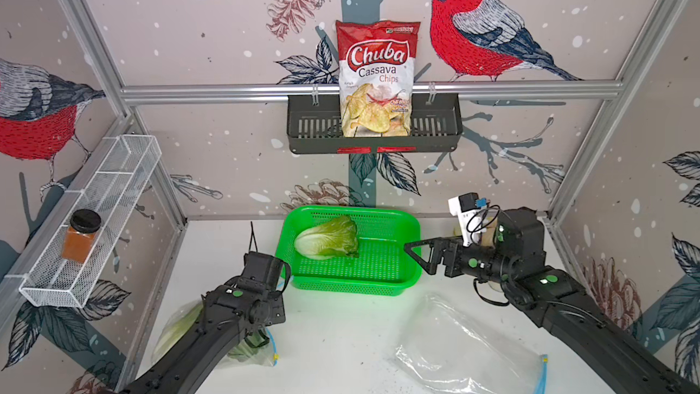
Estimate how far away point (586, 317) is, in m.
0.52
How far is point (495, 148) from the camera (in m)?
1.13
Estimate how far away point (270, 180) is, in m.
1.20
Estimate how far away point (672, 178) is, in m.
0.82
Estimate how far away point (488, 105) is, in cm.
102.9
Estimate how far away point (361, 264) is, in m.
1.11
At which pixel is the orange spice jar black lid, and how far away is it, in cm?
(78, 237), 67.4 cm
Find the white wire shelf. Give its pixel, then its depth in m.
(112, 183), 0.879 m
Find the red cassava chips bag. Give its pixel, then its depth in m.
(376, 61), 0.868 m
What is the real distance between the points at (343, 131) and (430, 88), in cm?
23.2
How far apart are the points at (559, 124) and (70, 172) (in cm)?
119.4
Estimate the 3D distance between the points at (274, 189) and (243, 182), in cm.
9.5
